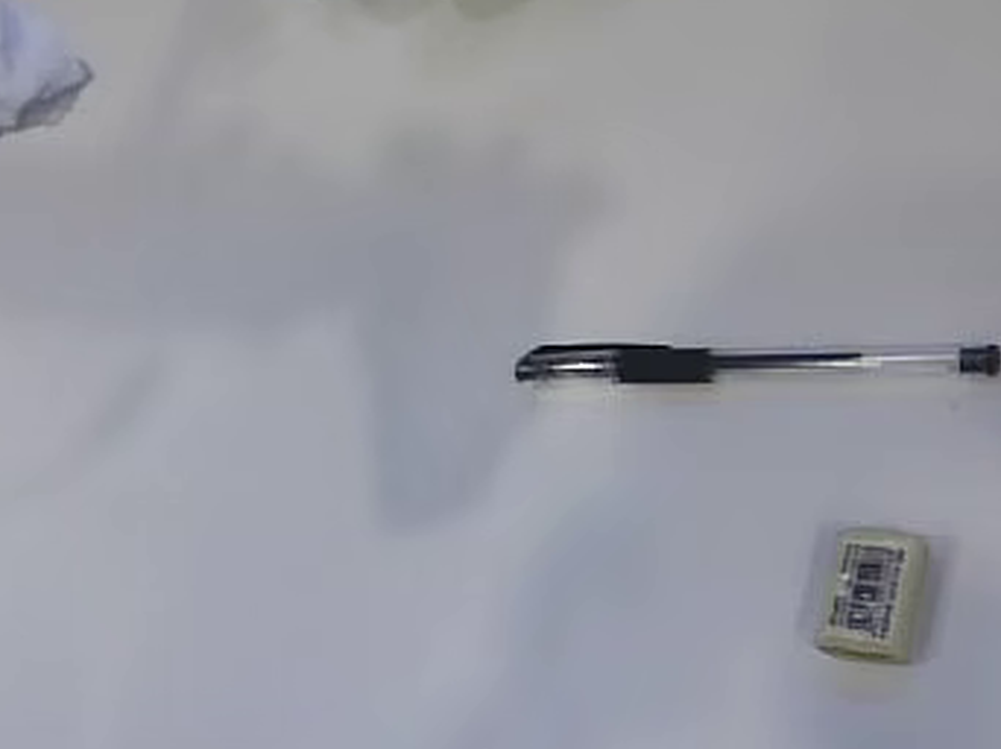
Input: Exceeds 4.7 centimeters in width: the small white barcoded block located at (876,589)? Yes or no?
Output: No.
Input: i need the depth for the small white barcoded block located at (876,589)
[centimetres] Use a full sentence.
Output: The small white barcoded block located at (876,589) is at a depth of 36.6 centimeters.
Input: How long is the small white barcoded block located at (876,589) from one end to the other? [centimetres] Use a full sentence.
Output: At full length, the small white barcoded block located at (876,589) measures close to 3.4 centimeters.
